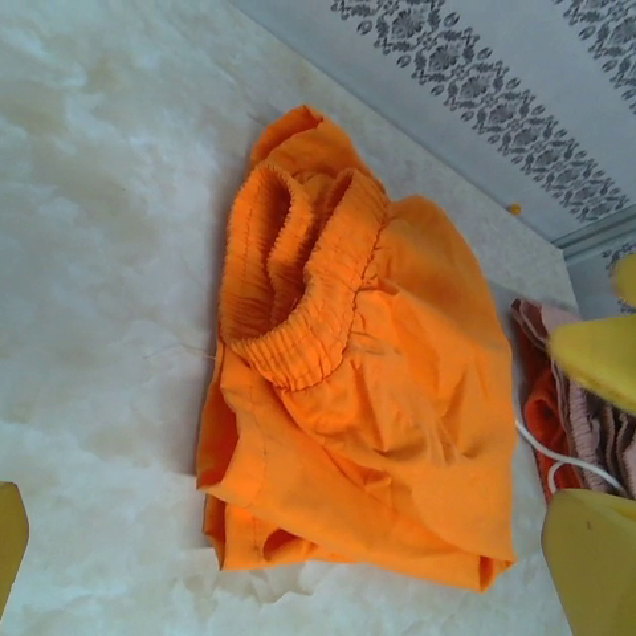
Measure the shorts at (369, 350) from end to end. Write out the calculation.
Actual size ~ 23.6 cm
Edge pixels: (351, 562), (383, 188)
Size in pixels = sqrt((383 - 351)**2 + (562 - 188)**2) = 375 px
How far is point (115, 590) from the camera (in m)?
0.217
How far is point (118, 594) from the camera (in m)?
0.217
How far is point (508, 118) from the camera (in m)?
0.602
